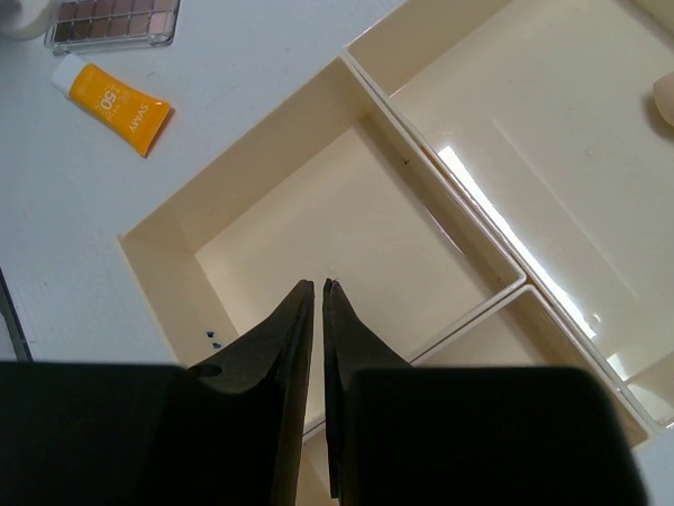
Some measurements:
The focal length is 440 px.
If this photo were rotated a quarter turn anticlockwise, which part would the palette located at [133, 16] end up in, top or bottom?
bottom
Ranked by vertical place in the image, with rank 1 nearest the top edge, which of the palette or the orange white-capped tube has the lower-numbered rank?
the palette
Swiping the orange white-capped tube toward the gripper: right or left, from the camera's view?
right
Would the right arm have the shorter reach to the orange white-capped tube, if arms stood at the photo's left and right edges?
no
